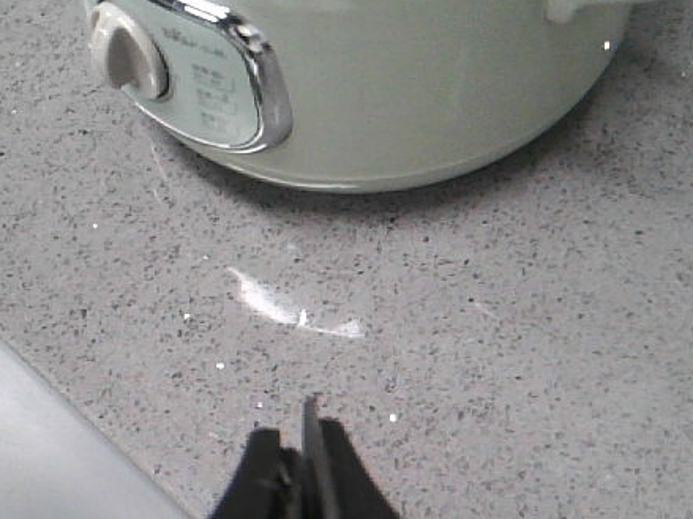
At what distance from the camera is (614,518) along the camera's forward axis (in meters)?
0.284

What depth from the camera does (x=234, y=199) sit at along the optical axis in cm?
35.9

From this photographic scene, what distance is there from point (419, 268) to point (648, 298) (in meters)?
0.092

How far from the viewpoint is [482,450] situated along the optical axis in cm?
29.8

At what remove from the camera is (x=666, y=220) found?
13.68 inches

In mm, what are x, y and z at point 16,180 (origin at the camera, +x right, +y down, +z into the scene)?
(-160, -38, 368)

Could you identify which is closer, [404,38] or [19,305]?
[404,38]

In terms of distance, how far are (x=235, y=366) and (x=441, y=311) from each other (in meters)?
0.088

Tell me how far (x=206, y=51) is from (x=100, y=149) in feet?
0.445

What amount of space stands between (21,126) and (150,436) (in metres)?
0.182

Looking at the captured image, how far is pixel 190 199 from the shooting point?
1.181ft

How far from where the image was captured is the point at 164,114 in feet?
0.986

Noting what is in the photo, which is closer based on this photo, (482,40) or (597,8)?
(482,40)

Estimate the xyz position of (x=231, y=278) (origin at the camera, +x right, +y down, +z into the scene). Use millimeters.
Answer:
(-51, 8, 338)

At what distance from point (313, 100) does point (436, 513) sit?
15.6 centimetres

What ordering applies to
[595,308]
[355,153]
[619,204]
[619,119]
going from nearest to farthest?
[355,153] → [595,308] → [619,204] → [619,119]

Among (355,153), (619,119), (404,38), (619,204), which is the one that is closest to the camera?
(404,38)

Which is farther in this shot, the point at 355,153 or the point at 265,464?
the point at 355,153

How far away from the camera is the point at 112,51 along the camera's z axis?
0.284 meters

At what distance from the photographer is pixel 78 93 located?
39.5 cm

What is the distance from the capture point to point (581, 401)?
30.7 centimetres

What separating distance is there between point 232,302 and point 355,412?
0.237 ft

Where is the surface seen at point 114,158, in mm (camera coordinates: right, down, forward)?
(-113, -49, 373)
